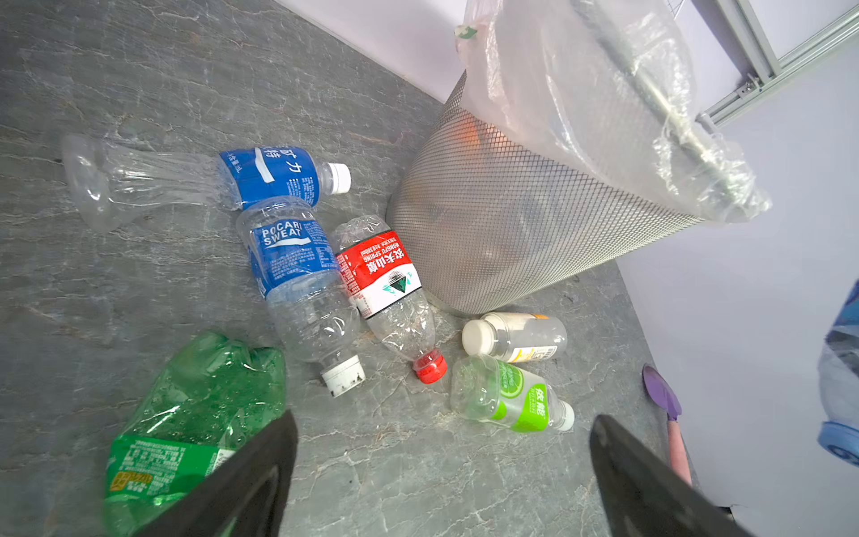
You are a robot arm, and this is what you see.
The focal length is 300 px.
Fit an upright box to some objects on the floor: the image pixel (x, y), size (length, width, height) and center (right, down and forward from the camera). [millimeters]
- green plastic bottle: [484, 388], [156, 54, 58], [94, 147, 344] mm

